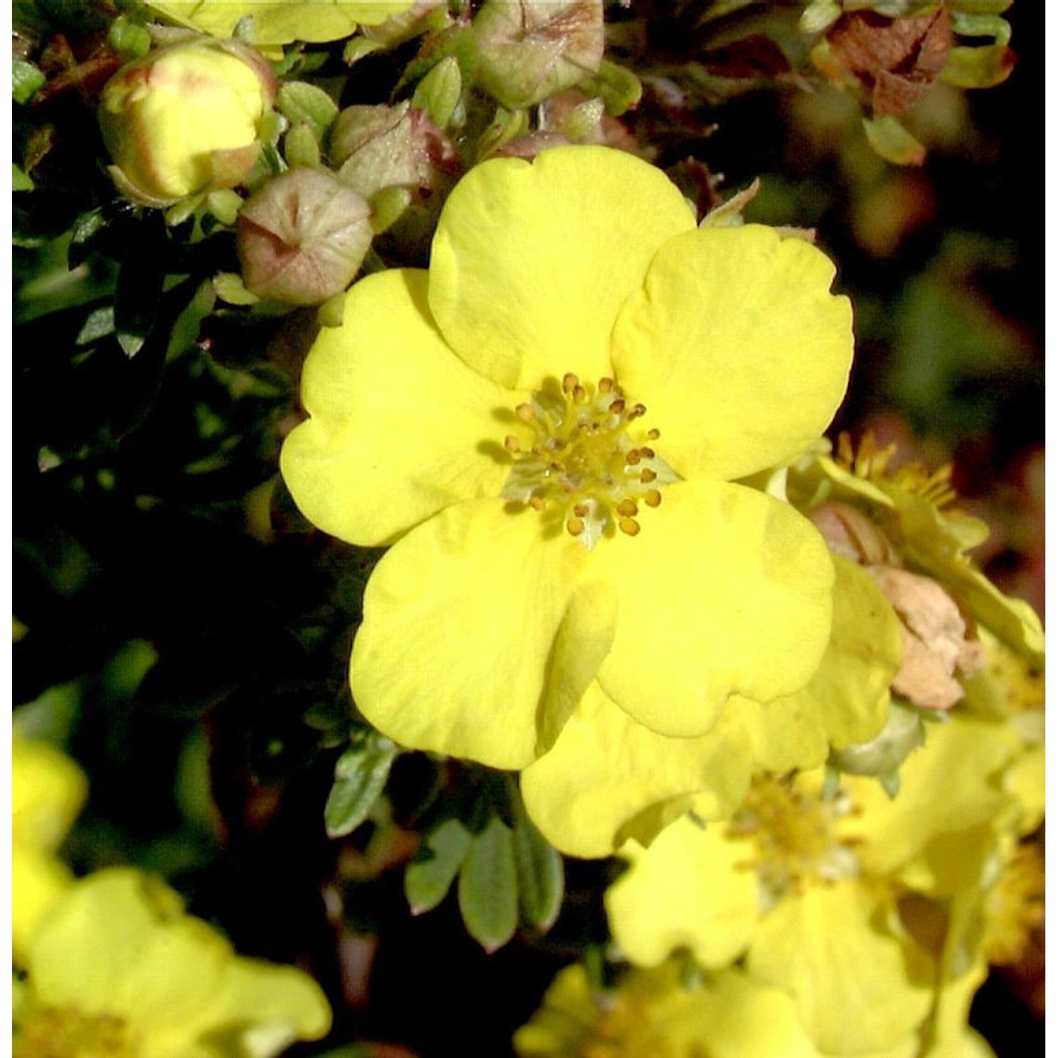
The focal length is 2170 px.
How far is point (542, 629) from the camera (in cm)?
10.4
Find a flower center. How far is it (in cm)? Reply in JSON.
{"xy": [586, 459], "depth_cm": 10.7}
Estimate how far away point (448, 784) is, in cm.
13.4
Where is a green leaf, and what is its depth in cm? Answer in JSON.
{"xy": [490, 886], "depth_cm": 13.1}
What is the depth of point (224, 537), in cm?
12.9
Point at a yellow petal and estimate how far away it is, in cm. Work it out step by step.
Position in the image: (391, 420)
Opposite edges: (380, 543), (408, 270)
Size in the image = sqrt((408 - 380)**2 + (543 - 270)**2) = 274 px
Actual size ~ 1.3 cm
Distance = focal length * actual size / size in the image = 2170 * 1.3 / 274 = 10.3 cm
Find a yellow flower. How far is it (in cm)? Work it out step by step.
Position in the image: (573, 460)
Opposite edges: (506, 765), (641, 164)
Size in the image = sqrt((641 - 506)**2 + (765 - 164)**2) = 616 px
Actual size ~ 2.9 cm
Distance = focal length * actual size / size in the image = 2170 * 2.9 / 616 = 10.2 cm
